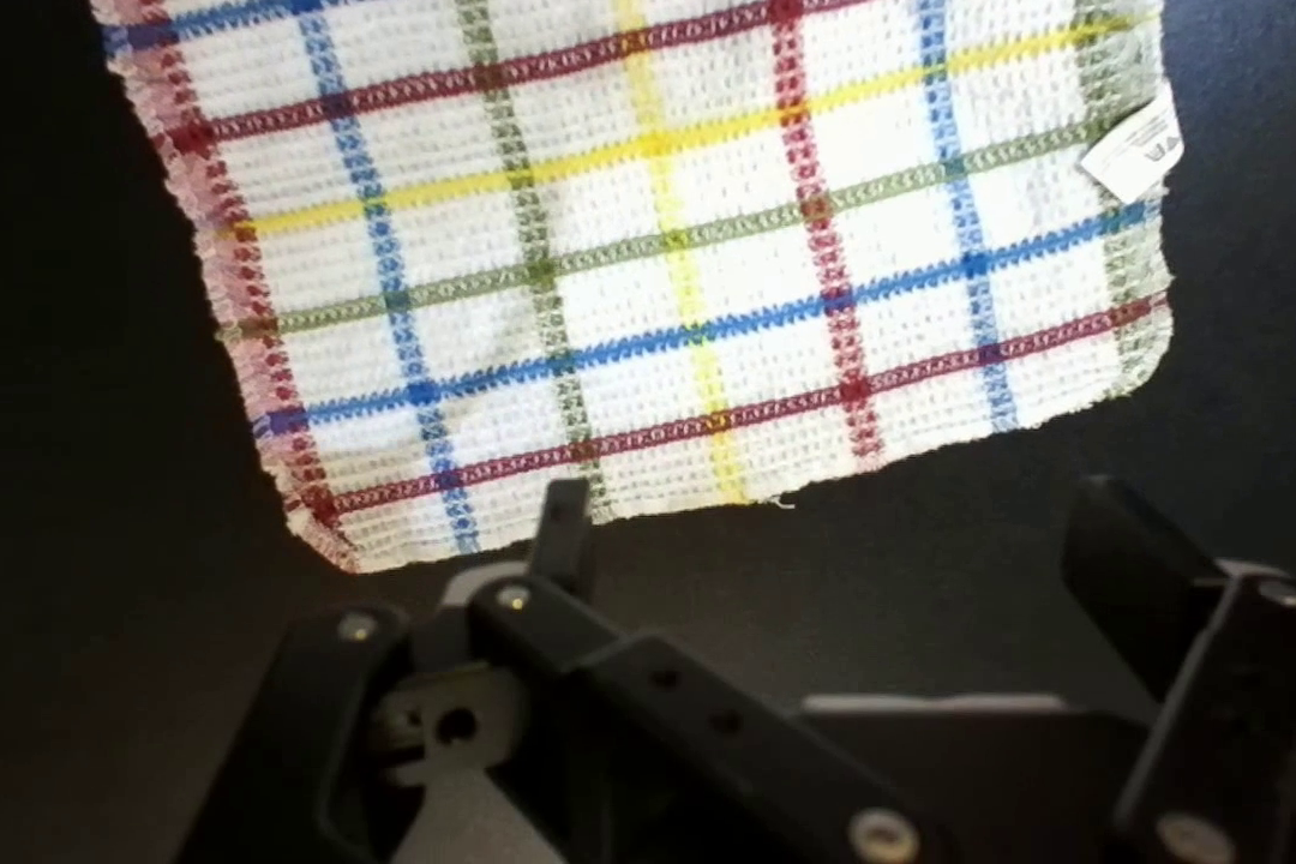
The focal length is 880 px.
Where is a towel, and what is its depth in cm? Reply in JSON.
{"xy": [666, 263], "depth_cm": 26.2}
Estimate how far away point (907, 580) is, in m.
0.297
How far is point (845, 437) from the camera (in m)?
0.281
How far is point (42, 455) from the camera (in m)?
0.269
